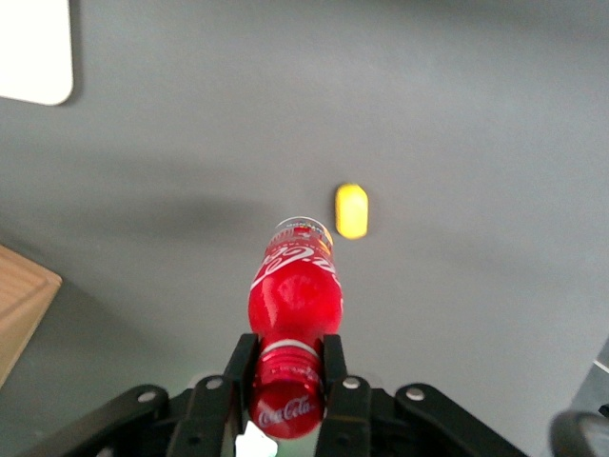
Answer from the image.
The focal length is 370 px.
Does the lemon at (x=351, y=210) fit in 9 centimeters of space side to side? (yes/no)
Yes.

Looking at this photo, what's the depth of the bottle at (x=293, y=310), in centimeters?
15.5 centimeters.

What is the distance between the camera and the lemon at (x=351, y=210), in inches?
20.5 inches.

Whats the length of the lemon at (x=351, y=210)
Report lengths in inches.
3.3 inches.

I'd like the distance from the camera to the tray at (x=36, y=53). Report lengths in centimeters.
46.7 centimeters.

